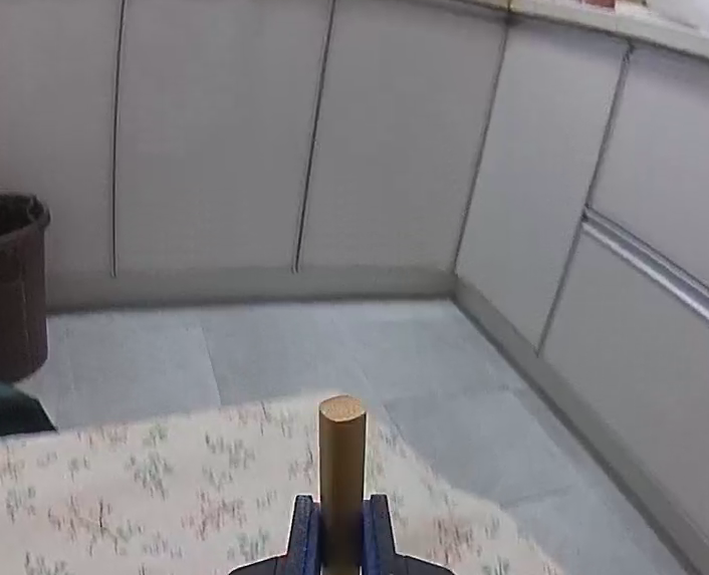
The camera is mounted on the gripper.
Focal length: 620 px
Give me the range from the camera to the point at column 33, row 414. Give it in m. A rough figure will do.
0.85
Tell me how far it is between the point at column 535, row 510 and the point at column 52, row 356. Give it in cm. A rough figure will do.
94
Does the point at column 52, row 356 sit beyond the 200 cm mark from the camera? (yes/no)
No.
